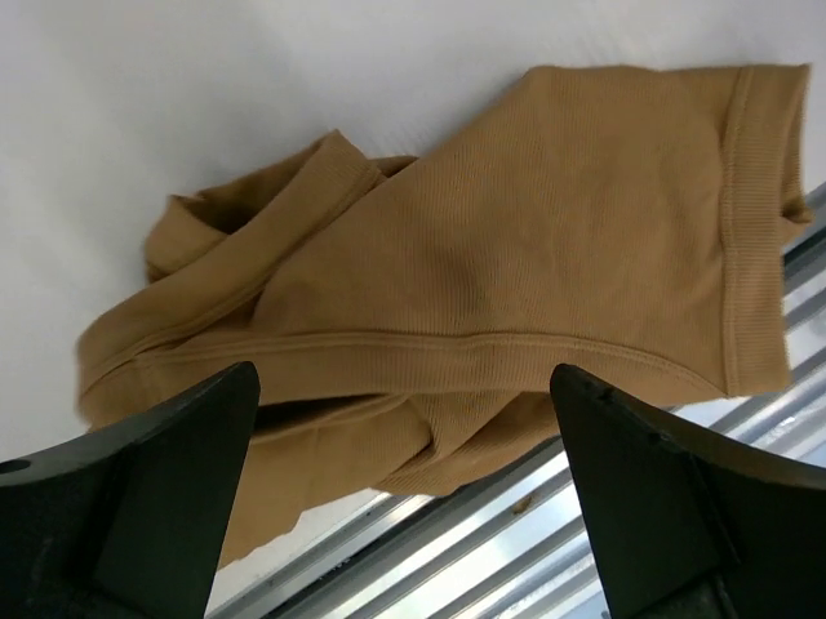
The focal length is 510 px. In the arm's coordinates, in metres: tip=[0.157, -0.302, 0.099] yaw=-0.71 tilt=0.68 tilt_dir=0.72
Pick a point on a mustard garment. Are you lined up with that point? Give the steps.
Mustard garment: pixel (600, 226)
Where the gripper would land, going straight down: (398, 348)
Offset right in the picture: about 0.086 m
Offset up in the picture: about 0.045 m
Picture right, in the arm's axes = (cos(yaw), sin(yaw)) = (cos(-0.71), sin(-0.71)) = (0.758, -0.652)
Picture up, in the arm's axes = (-sin(yaw), cos(yaw)) = (0.652, 0.758)
Move = offset right * picture right + offset up * picture up = 0.086 * (0.758, -0.652) + 0.045 * (0.652, 0.758) = (0.095, -0.022) m
New position = tip + move = (0.157, -0.302) + (0.095, -0.022) = (0.252, -0.324) m
Length of the move = sqrt(0.095^2 + (-0.022)^2) = 0.098 m
Lined up (within 0.02 m)? 0.098 >= 0.02, so no
